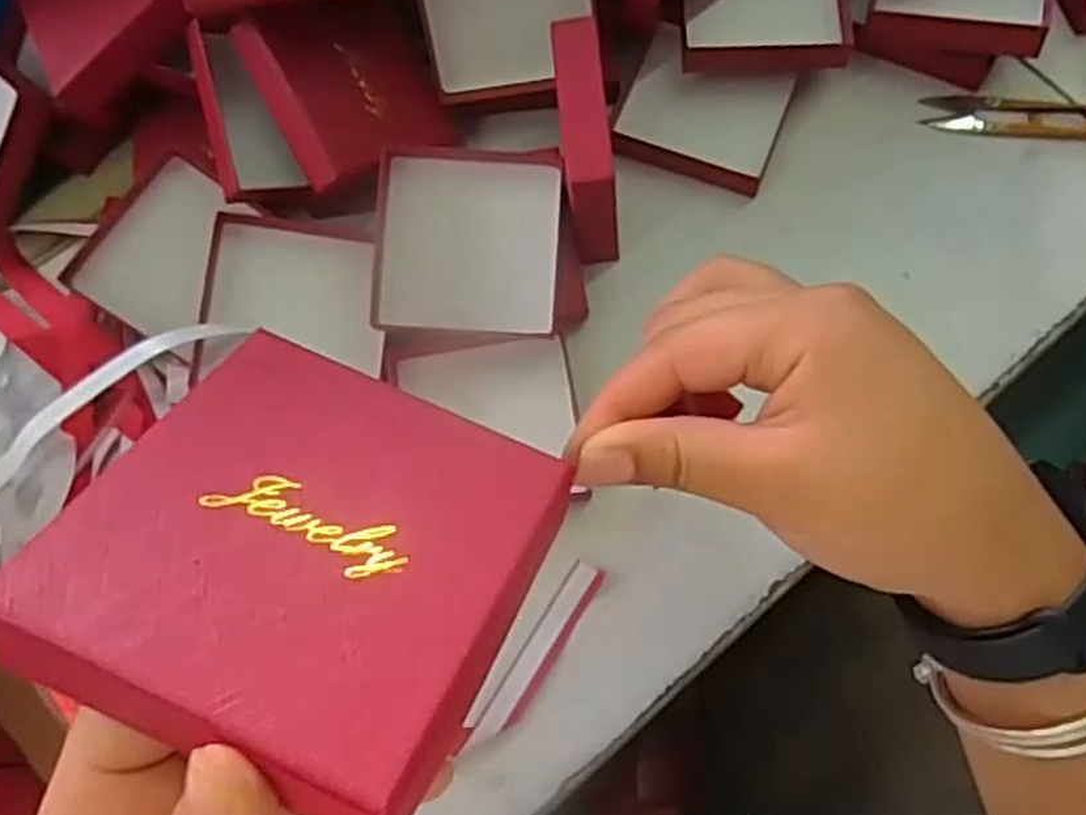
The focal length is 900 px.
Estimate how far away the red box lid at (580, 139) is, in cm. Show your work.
Edge pixels: (573, 19), (597, 263)
True size ~ 12.6 cm
Size in pixels = sqrt((597 - 573)**2 + (263 - 19)**2) = 245 px
Distance = focal length * true size / size in pixels = 900 * 12.6 / 245 = 46.3 cm
